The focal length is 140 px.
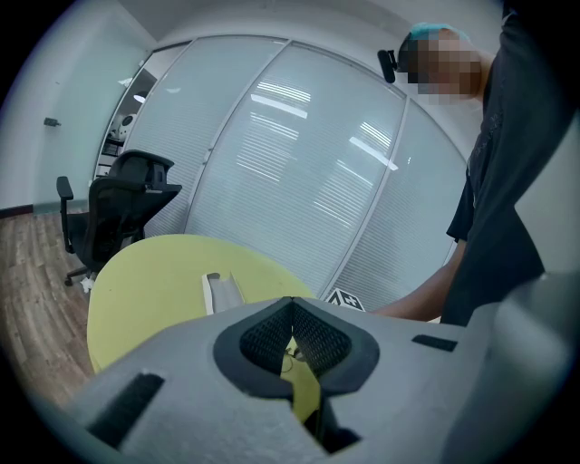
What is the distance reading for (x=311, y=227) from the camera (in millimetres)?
803

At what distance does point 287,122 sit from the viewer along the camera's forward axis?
69.9 cm

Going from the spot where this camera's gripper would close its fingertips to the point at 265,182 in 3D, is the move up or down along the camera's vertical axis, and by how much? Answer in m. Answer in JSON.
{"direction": "up", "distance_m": 0.329}

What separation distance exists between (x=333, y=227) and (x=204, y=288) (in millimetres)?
714

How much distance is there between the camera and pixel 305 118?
0.692 m

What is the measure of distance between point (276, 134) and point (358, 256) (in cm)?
91.0

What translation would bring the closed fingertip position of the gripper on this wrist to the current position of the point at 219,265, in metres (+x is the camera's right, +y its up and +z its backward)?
(-0.284, -0.089, -0.385)

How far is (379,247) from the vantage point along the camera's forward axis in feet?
2.646

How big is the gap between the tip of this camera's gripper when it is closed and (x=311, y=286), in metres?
0.840

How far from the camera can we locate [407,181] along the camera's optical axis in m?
0.731

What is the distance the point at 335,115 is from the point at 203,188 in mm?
955

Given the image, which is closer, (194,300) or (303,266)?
(194,300)

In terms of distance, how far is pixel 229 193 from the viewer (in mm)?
775

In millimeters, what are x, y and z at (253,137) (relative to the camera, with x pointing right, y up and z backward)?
(-220, 558, -716)

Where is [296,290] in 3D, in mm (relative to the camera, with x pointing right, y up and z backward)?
(32, -281, -602)

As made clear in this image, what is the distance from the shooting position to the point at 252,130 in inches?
27.92

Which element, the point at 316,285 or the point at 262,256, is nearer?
the point at 262,256

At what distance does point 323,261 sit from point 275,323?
0.806 metres

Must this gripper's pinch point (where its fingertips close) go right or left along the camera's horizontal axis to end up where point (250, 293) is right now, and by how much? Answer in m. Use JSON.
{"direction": "left", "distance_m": 0.145}

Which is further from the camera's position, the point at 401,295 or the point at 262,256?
the point at 401,295

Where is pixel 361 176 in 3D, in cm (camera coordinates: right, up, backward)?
(43.3, 32.7, -74.6)

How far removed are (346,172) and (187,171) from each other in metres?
1.003

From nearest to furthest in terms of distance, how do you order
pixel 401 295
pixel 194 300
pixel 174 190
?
pixel 194 300, pixel 174 190, pixel 401 295

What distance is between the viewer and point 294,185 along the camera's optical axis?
764 mm

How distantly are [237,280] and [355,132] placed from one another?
40.28 inches

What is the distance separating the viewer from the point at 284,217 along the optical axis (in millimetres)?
796

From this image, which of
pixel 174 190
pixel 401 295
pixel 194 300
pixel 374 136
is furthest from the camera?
pixel 401 295
